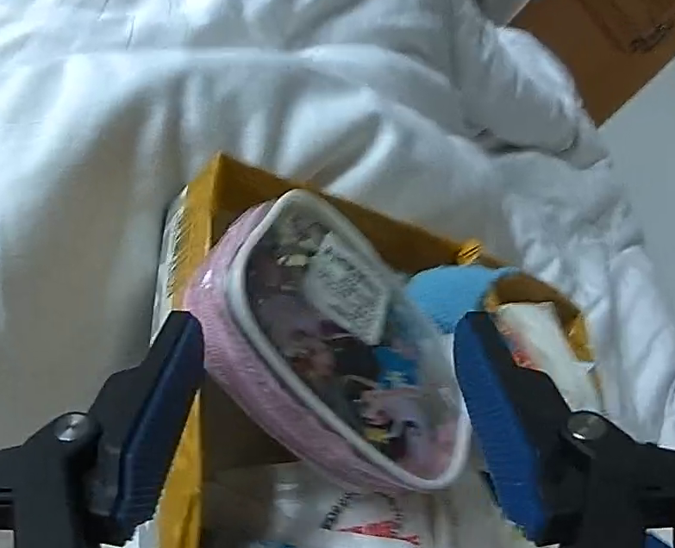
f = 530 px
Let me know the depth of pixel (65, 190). About 17.6 centimetres
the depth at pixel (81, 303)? About 18.1 centimetres
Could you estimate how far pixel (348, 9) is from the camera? About 47.0 centimetres
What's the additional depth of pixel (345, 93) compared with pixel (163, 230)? About 8.9 centimetres
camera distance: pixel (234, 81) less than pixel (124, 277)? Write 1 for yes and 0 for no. 0
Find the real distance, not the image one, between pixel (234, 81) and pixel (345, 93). About 8.2 centimetres
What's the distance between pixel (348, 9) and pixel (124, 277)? About 38.6 centimetres
